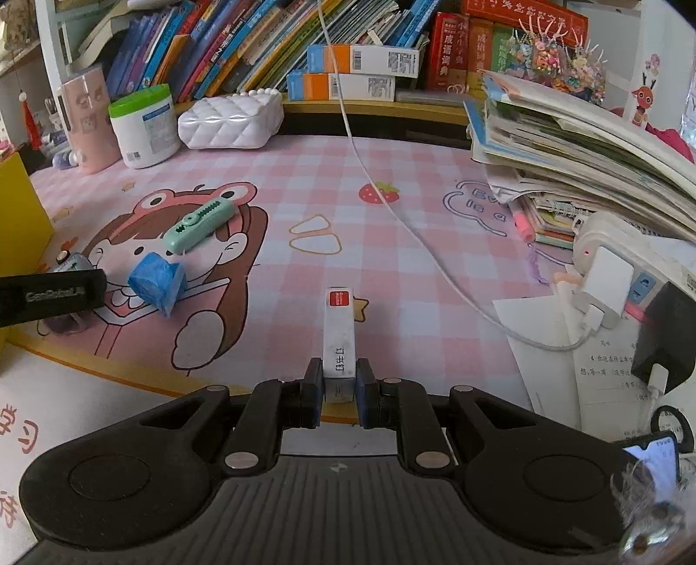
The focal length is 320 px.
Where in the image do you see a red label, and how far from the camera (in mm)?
[339, 298], 154 mm

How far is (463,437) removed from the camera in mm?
71

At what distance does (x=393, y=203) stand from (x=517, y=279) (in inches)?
5.00

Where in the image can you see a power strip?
(593, 233)

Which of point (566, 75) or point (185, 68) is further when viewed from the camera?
point (185, 68)

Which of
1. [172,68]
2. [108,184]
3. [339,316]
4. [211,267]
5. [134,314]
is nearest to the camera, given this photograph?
[339,316]

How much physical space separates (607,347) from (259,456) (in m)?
0.23

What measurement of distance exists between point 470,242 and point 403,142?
197mm

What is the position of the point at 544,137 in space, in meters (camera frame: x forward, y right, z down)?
(0.189, 0.158, -0.115)

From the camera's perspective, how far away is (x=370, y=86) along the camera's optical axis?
369 mm

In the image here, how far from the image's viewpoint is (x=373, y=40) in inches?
14.11

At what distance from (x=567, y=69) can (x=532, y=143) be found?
0.27 metres

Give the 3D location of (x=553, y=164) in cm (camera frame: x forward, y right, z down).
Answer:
(19.3, 16.4, -9.4)

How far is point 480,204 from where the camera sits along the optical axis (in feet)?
0.93

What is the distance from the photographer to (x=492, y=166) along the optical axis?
243 millimetres

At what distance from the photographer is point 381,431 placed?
0.15 m

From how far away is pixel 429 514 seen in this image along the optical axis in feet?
0.14

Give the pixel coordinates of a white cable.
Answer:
(391,204)

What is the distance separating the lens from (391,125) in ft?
1.30

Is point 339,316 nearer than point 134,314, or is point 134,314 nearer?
point 339,316
